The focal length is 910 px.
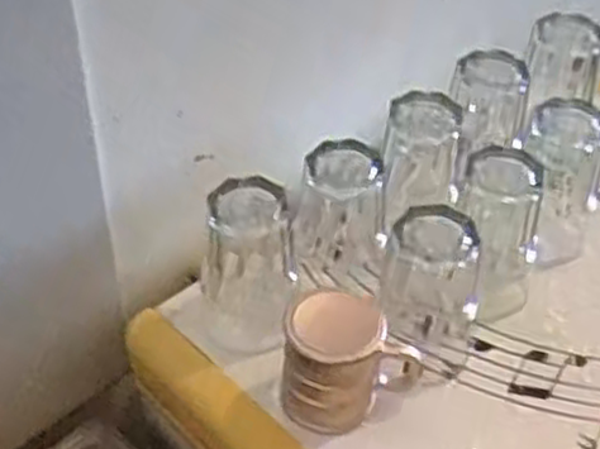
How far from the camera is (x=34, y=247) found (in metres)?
0.710

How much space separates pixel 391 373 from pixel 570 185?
0.276m

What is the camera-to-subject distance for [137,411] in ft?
2.734

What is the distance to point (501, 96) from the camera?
2.728ft

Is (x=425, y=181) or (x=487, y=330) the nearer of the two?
(x=487, y=330)

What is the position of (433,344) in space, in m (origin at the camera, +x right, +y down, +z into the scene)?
(0.108, 0.098, 0.745)

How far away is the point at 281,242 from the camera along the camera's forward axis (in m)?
0.729

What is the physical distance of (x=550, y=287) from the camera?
0.797 meters

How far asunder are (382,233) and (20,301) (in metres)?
0.305

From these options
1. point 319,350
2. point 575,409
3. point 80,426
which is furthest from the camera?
point 80,426

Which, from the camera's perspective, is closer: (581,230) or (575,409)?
(575,409)

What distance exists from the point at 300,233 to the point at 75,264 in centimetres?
18.9

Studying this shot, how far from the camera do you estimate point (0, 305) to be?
721 millimetres

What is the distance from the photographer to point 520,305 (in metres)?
0.780

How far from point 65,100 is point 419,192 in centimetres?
37.1

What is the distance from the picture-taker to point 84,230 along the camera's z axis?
719 mm

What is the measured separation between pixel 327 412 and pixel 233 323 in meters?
0.114

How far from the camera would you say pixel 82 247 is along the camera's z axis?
73.1cm

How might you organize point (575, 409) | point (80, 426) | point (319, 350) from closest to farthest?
point (319, 350)
point (575, 409)
point (80, 426)

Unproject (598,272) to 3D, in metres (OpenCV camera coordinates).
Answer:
(0.260, 0.043, 0.815)

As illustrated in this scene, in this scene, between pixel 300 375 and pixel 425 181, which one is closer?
pixel 300 375

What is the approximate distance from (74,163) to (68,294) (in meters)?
0.128

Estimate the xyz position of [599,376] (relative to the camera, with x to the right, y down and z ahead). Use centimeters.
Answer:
(23.9, 12.2, 74.1)
